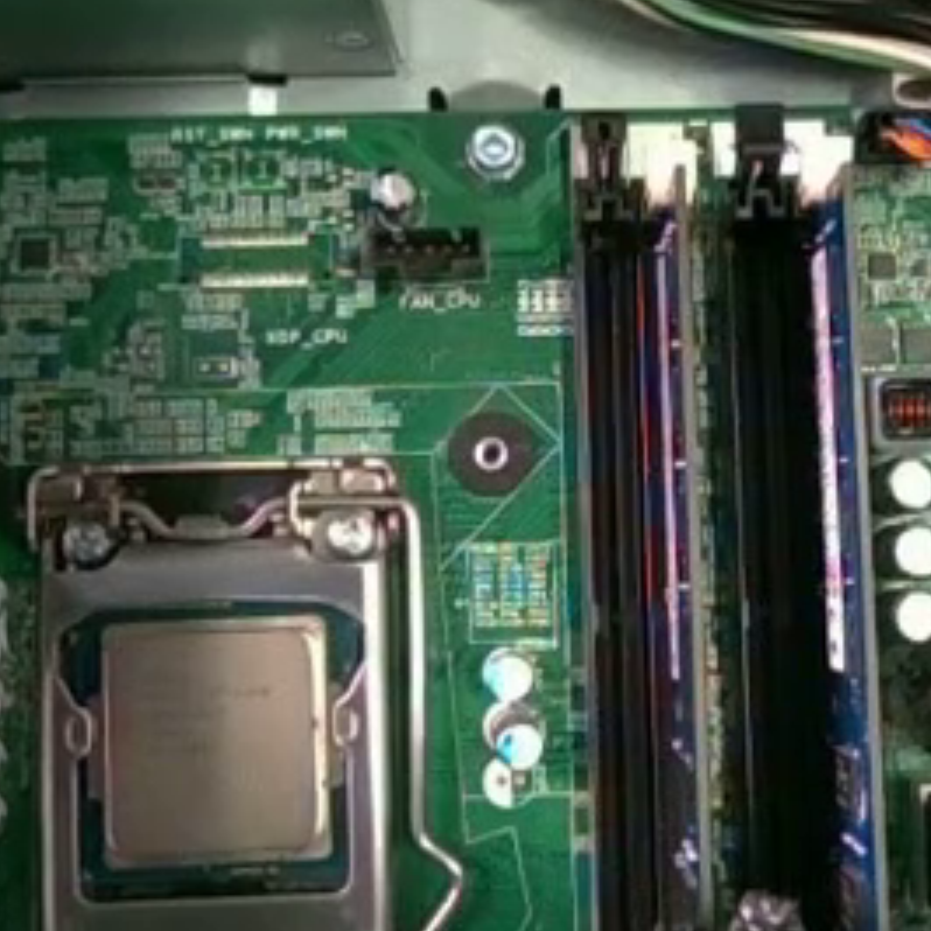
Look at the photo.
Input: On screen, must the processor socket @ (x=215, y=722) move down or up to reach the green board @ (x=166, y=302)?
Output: up
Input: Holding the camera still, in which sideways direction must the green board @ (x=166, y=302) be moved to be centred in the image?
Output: right
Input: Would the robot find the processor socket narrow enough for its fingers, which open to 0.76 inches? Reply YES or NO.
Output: NO
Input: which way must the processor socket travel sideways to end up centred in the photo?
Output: right
